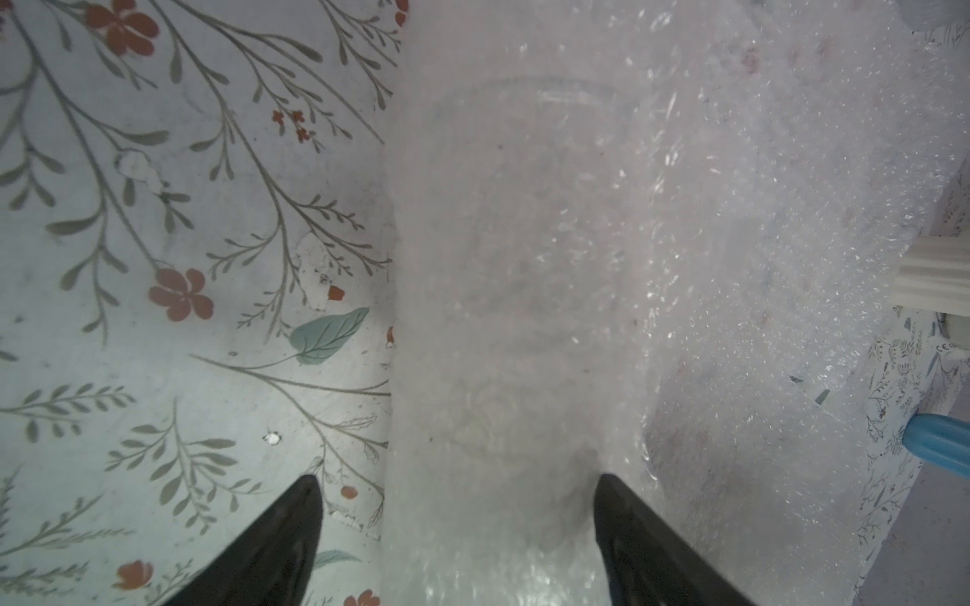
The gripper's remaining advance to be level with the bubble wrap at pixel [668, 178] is 12.6 centimeters.
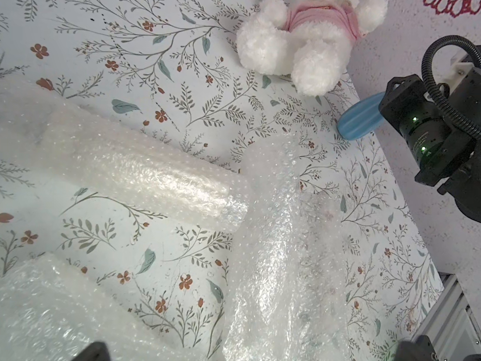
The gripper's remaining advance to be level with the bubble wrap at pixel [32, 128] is 17.8 centimeters.
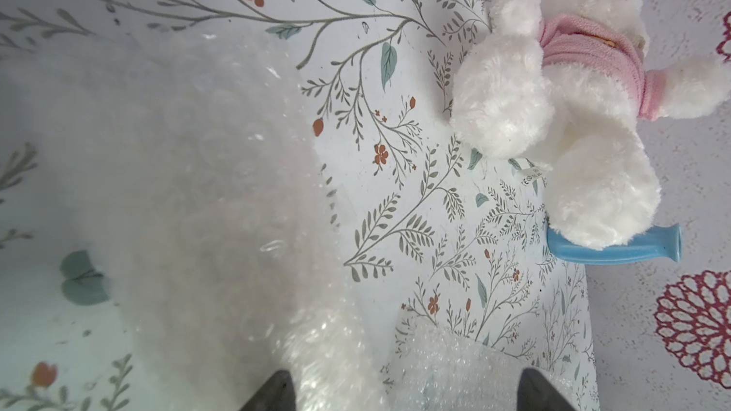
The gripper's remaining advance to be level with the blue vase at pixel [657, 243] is 22.7 centimeters.
